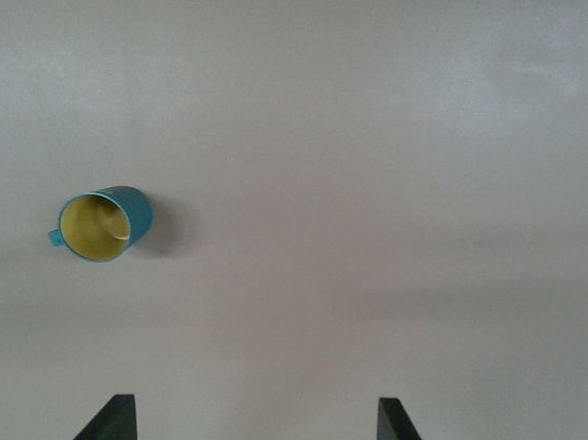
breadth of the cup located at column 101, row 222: 12 cm
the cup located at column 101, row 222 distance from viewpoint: 55 cm
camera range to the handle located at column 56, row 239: 48 cm
